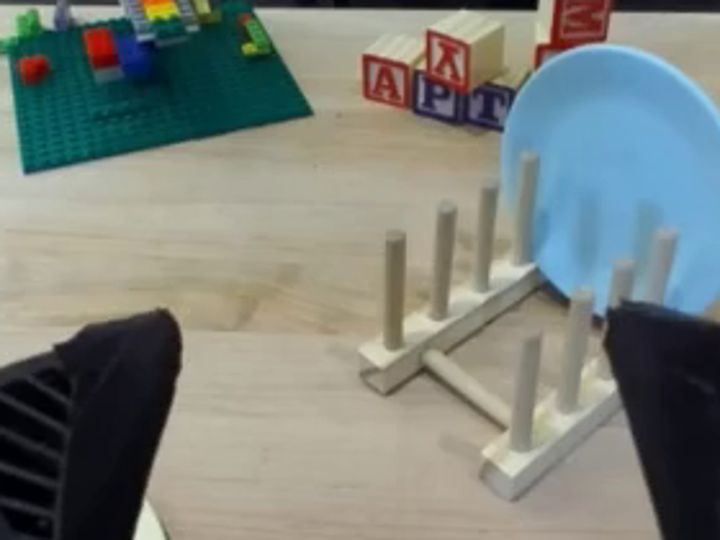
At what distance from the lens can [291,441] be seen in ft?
1.18

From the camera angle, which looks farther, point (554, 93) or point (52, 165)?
point (52, 165)

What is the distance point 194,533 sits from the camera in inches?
13.01

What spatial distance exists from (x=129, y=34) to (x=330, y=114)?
13.0 centimetres

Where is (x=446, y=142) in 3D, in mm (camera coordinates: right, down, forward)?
(47, -70, 512)

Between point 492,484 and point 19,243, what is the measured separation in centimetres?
25.9

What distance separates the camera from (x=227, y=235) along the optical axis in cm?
45.7

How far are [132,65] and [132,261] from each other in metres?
0.16

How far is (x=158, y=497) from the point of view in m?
0.34

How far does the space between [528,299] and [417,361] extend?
0.07 m

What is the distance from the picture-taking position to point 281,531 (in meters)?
0.33

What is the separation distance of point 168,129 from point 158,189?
5.3 centimetres

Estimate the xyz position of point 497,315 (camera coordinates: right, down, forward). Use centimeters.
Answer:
(6.0, 1.9, 40.6)

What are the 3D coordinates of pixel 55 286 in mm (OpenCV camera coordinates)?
(-138, 7, 432)

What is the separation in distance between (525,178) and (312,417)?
0.13 meters

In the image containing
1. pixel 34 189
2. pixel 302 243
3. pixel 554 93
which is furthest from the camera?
pixel 34 189

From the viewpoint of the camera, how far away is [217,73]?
0.57 metres

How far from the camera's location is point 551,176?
38.7 cm

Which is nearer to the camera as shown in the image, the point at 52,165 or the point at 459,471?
the point at 459,471

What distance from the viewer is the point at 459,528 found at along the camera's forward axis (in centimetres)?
32.7

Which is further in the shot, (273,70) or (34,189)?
(273,70)

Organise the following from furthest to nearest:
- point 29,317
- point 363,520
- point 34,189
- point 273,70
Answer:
point 273,70
point 34,189
point 29,317
point 363,520

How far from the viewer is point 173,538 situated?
33.0 centimetres
